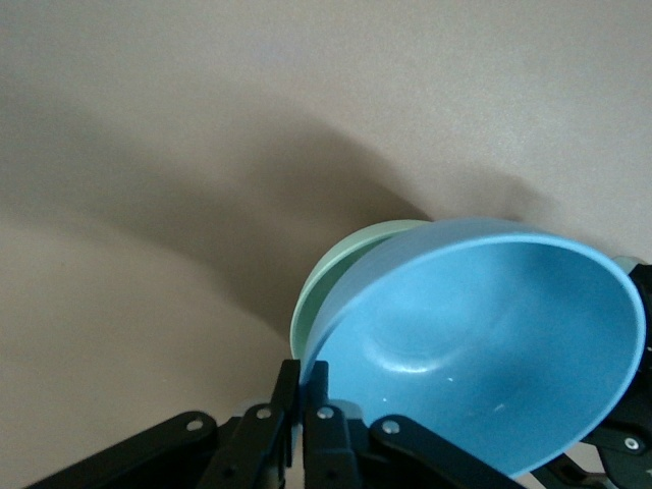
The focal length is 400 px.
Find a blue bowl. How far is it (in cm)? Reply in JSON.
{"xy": [494, 331], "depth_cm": 20.6}
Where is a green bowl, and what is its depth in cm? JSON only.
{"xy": [351, 249], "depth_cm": 20.3}
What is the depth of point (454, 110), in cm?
22.8
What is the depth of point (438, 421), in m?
0.207
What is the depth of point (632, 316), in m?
0.150
